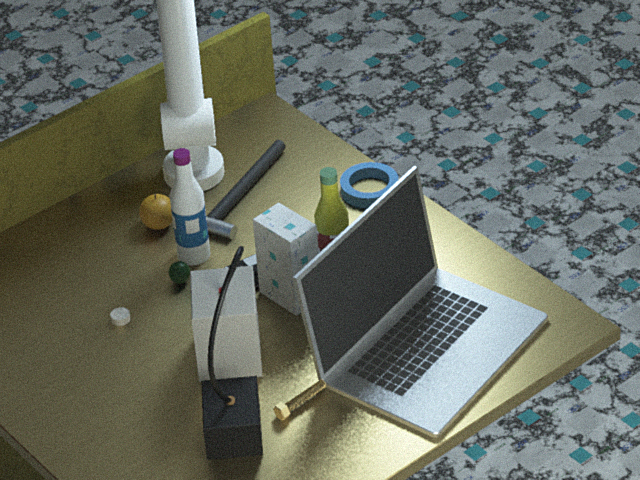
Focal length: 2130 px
**Give the 3D distance separating pixel (431, 28) and the cap at (120, 316). Use cm. Digits only.**
221

**Give the 3D distance separating the bolt at (297, 400) and the laptop at (405, 317). Use cm. Digits only.**
27

**Give the 3D distance separating pixel (279, 292) and pixel (412, 173). Use cm. Digits only.**
32

**Give the 3D distance separating pixel (211, 445) and pixel (278, 252). Use cm. Digits only.**
39

**Give the 3D distance separating pixel (120, 3) and pixel (520, 242). Use cm. Digits only.**
151

